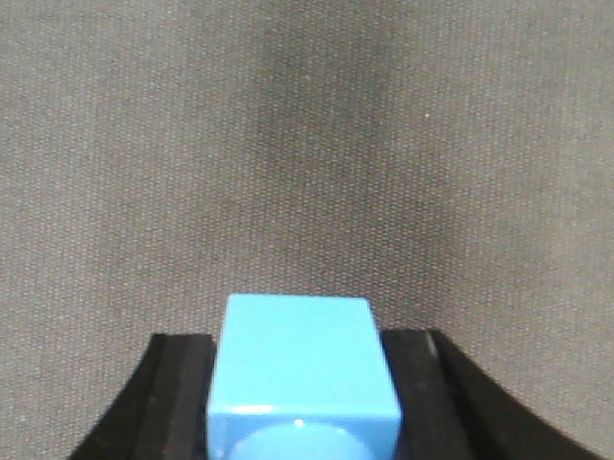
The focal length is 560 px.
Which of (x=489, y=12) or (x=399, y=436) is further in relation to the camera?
(x=489, y=12)

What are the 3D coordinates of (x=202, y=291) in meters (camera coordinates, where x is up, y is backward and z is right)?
(-0.024, -0.215, -0.041)

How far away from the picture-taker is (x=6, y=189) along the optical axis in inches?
8.46

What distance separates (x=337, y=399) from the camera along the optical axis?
83mm

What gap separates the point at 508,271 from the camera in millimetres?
213

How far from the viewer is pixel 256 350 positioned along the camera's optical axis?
9.2 cm

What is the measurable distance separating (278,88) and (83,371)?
0.436 feet

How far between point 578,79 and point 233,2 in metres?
0.132

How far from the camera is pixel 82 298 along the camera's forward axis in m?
0.216

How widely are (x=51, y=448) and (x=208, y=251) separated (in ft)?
0.320

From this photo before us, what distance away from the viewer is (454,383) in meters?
0.093

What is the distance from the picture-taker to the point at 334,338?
9.6 centimetres

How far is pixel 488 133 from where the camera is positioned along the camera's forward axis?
212mm

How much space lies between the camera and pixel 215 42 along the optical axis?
21.2 cm

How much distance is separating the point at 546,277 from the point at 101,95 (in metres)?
0.183

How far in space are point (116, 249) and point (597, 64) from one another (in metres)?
0.194

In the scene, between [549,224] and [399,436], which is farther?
[549,224]

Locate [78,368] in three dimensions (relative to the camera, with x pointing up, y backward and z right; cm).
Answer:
(-5.4, -21.6, -8.9)

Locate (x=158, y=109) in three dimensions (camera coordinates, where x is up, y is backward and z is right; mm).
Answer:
(46, -214, -57)

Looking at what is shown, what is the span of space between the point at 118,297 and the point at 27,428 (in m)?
0.062

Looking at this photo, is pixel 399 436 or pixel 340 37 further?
pixel 340 37
